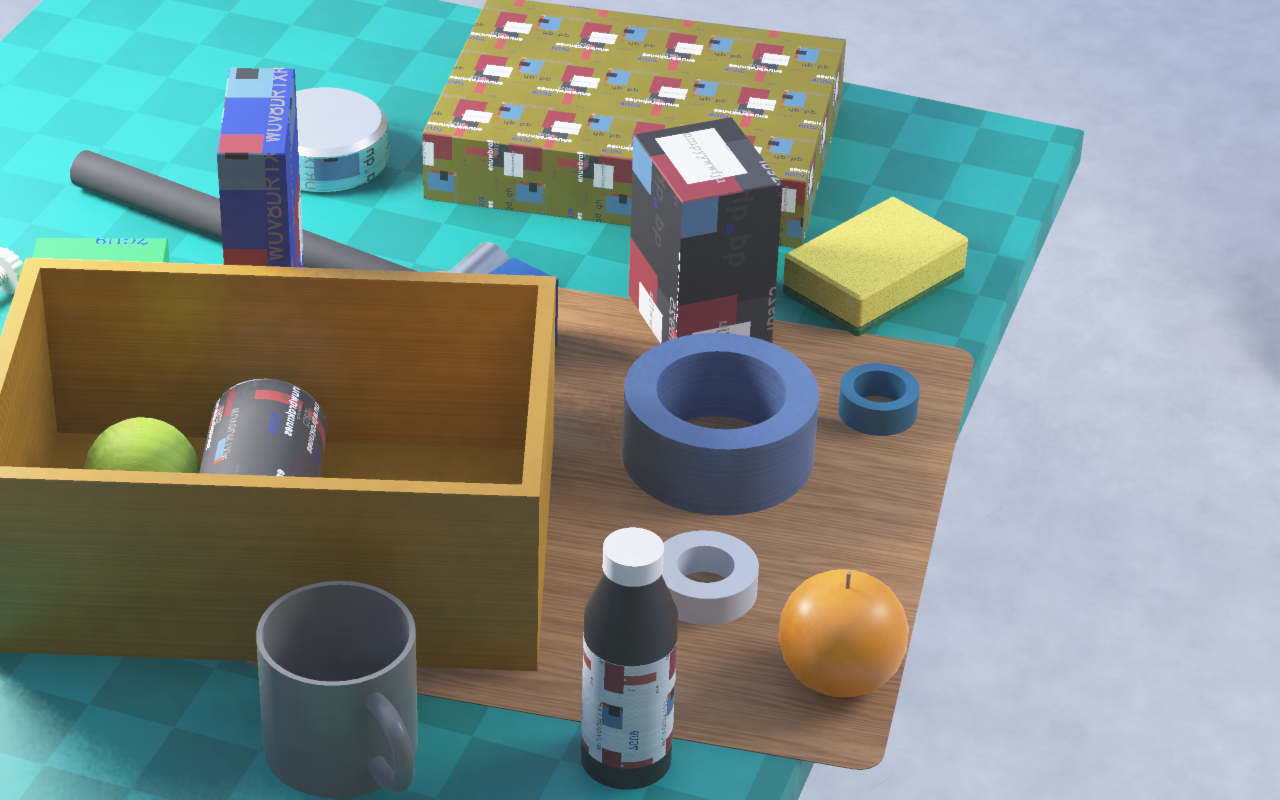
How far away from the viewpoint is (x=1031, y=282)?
10.510 feet

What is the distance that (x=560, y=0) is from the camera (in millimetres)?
3651

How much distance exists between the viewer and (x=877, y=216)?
196.0 cm

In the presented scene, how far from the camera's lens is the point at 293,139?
1778 mm

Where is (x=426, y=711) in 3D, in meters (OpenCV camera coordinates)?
(-0.113, 0.165, 1.622)

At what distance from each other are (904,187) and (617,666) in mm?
615

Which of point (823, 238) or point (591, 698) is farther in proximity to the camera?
point (823, 238)

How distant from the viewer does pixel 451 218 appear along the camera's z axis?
78.76 inches

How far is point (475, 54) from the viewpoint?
6.783 feet

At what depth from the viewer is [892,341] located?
190.3 centimetres

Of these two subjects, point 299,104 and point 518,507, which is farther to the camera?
point 299,104

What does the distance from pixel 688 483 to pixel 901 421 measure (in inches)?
5.94

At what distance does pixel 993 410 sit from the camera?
3023 mm

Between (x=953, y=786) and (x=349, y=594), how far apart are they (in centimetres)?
111.3

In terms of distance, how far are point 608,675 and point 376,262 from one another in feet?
1.516

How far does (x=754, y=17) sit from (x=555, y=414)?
186.7cm

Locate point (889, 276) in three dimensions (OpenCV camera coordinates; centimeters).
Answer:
(15.5, -7.7, 190.6)

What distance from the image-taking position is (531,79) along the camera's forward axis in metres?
2.043

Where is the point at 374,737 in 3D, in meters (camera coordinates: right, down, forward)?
(-0.134, 0.171, 1.551)

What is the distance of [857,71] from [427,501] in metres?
2.037
